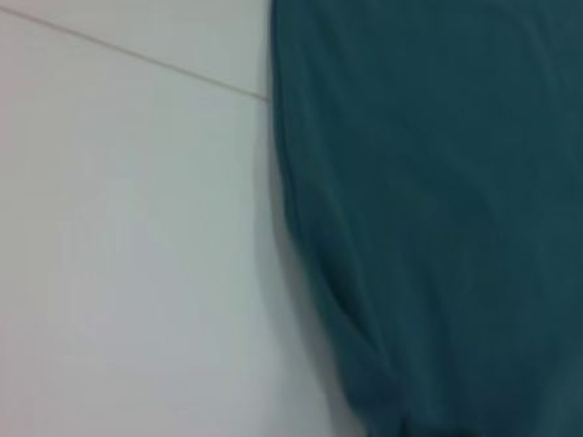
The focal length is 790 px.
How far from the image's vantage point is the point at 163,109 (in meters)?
0.29

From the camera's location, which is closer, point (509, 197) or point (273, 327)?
point (273, 327)

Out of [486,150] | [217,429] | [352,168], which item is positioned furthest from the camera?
[486,150]

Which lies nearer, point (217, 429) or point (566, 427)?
point (217, 429)

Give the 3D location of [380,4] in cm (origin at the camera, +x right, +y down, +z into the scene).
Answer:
(4.6, -11.0, 40.4)

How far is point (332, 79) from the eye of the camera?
34.9cm

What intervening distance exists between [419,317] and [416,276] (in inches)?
0.75

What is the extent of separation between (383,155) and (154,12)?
0.11 meters

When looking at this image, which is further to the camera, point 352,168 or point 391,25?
point 391,25

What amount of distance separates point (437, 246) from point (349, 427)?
0.306 feet

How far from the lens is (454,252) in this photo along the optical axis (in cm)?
31.4

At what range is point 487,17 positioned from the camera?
0.45m

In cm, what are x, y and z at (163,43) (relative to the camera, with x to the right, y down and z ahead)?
(-5.1, -7.0, 31.5)

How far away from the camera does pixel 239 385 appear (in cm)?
23.8

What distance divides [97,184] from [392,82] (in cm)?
16.3

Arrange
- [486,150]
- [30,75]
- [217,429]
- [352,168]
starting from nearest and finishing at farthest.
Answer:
[217,429], [30,75], [352,168], [486,150]

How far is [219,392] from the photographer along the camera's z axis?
23.4 cm

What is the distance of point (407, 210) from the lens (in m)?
0.32

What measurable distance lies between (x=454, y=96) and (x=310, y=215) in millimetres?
131

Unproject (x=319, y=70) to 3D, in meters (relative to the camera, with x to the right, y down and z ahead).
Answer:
(0.013, -0.066, 0.348)

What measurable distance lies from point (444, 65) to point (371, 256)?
0.15 m

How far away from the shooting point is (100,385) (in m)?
0.22

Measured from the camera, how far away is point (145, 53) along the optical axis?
1.008ft
